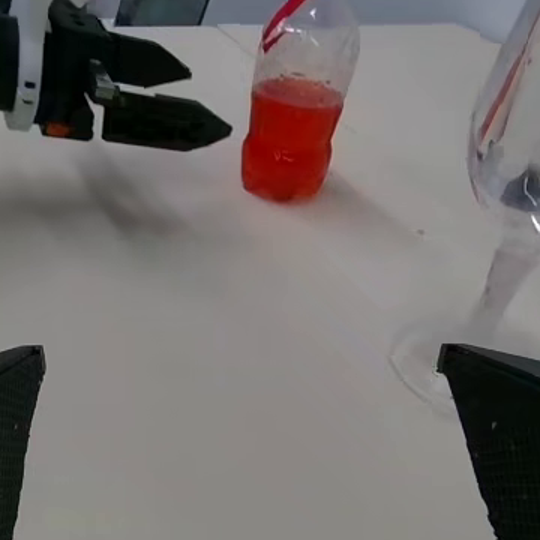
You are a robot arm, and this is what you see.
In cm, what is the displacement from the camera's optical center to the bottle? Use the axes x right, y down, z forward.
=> [7.2, -14.2, 34.2]
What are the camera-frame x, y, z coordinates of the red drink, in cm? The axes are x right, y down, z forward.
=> [6.6, -9.8, 37.6]
